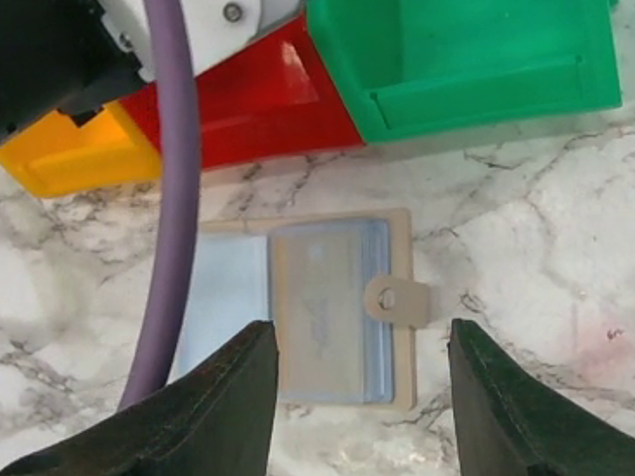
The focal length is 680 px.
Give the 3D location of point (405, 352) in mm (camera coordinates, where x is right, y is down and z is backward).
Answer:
(46, 59, -345)

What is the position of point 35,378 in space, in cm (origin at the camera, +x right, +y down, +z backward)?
(-19.7, 9.9, -49.5)

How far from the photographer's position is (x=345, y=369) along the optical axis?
1.164 ft

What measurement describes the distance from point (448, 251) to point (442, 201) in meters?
0.026

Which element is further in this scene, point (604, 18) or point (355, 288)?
point (355, 288)

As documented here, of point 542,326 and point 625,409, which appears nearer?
point 625,409

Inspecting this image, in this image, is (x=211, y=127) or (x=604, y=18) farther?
(x=211, y=127)

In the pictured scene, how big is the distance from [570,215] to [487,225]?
1.60 inches

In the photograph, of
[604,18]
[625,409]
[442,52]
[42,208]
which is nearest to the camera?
[604,18]

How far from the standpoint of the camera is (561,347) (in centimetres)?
30.6

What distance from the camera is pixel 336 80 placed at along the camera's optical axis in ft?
1.003

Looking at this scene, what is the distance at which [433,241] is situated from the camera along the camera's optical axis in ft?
1.124

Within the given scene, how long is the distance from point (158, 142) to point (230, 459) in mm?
294

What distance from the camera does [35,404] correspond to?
0.494 metres

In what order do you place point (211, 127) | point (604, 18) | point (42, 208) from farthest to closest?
point (42, 208), point (211, 127), point (604, 18)

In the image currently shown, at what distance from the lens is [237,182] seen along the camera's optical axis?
0.410m

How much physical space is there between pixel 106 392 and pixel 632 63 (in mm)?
371

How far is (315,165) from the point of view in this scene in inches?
15.04

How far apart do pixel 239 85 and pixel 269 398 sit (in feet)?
0.978

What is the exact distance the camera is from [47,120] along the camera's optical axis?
1.502 ft

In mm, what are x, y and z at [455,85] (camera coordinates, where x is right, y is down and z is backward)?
(60, -66, -291)

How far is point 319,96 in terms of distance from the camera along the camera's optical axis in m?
0.318

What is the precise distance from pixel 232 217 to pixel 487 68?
188 millimetres
